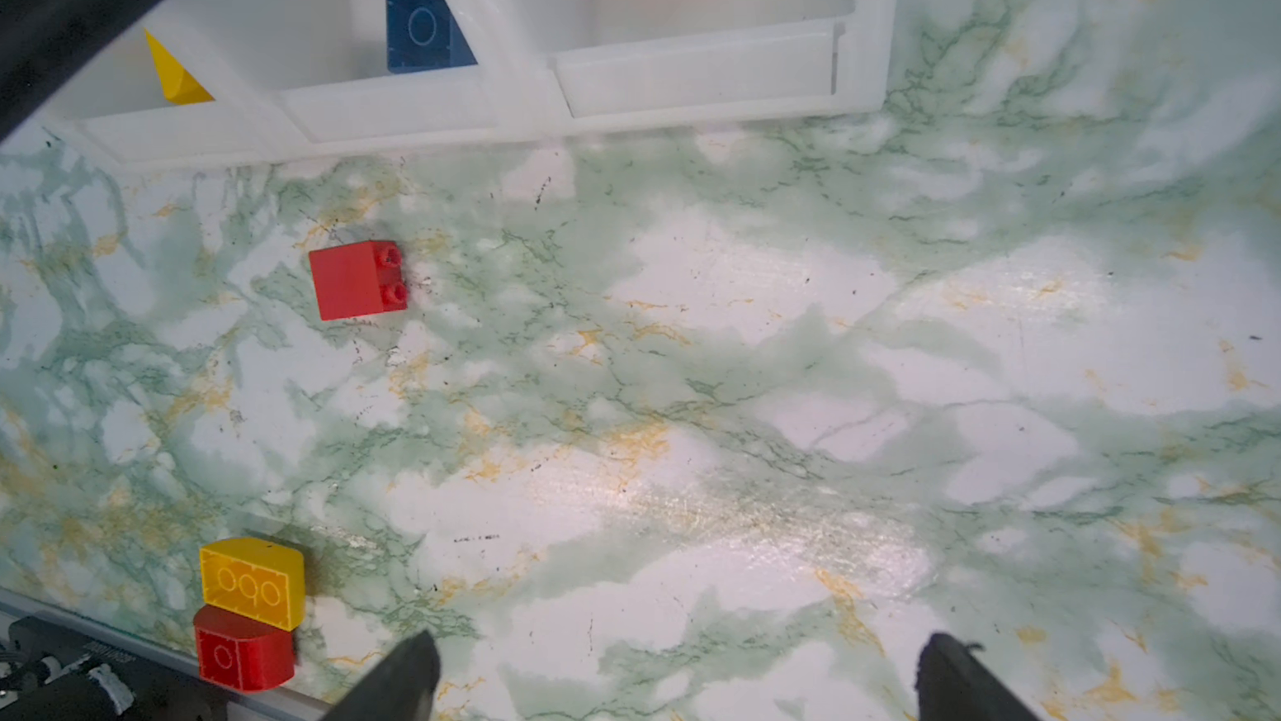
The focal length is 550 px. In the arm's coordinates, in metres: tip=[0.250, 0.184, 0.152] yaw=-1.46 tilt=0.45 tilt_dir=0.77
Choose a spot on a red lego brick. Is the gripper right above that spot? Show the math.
Red lego brick: pixel (361, 286)
Where the gripper would land: (761, 440)
Gap right in the image: about -0.188 m
Gap up in the image: about 0.060 m
Image right, in the arm's axes = (cos(yaw), sin(yaw)) = (cos(-1.46), sin(-1.46)) = (0.111, -0.994)
Image up, in the arm's axes = (-sin(yaw), cos(yaw)) = (0.994, 0.111)
Move = gap right * image right + gap up * image up = -0.188 * (0.111, -0.994) + 0.060 * (0.994, 0.111) = (0.039, 0.194) m
Goal = tip + move = (0.250, 0.184) + (0.039, 0.194) = (0.289, 0.378) m
Distance to move = sqrt(0.039^2 + 0.194^2) = 0.198 m
Lined up (within 0.02 m)? 0.198 >= 0.02, so no
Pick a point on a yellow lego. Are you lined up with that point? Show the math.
Yellow lego: pixel (251, 572)
Where the gripper would land: (761, 440)
Gap right in the image: about -0.275 m
Gap up in the image: about -0.085 m
Image right, in the arm's axes = (cos(yaw), sin(yaw)) = (cos(-1.46), sin(-1.46)) = (0.111, -0.994)
Image up, in the arm's axes = (-sin(yaw), cos(yaw)) = (0.994, 0.111)
Move = gap right * image right + gap up * image up = -0.275 * (0.111, -0.994) + (-0.085) * (0.994, 0.111) = (-0.115, 0.264) m
Goal = tip + move = (0.250, 0.184) + (-0.115, 0.264) = (0.135, 0.448) m
Distance to move = sqrt((-0.115)^2 + 0.264^2) = 0.288 m
Lined up (within 0.02 m)? 0.288 >= 0.02, so no
